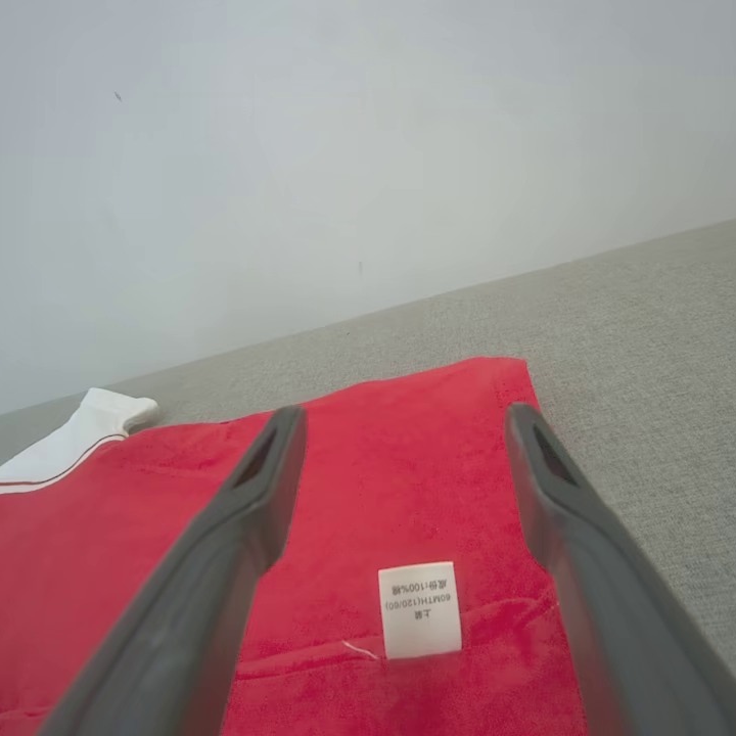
Compute the depth of the shirt at pixel (x=417, y=470) in camera coordinates. No need to be exact. Say it as you would aloud.
Twenty-three centimetres.
What's the 3D distance the label at pixel (x=418, y=607) to the shirt at pixel (x=417, y=470)? No need to be exact. Say it as you would aloud.
Eight centimetres.
